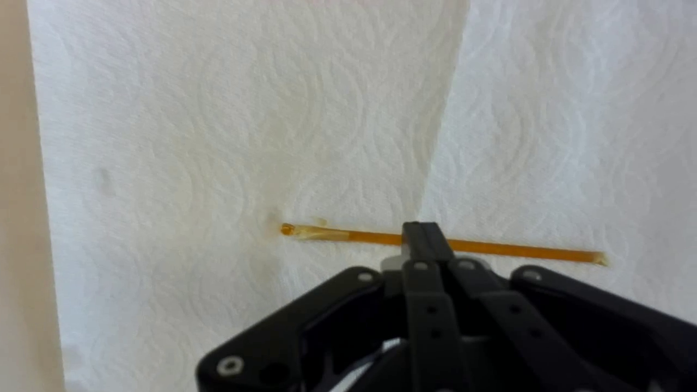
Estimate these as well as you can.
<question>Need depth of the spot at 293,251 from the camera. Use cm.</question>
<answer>20.9cm.</answer>
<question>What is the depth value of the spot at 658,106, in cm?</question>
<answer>18.3cm.</answer>
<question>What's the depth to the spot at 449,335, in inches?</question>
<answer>3.5in.</answer>
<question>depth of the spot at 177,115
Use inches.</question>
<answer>7.4in.</answer>
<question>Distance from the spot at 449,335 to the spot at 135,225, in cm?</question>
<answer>17.8cm.</answer>
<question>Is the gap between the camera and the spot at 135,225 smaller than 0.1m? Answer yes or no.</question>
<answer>No.</answer>
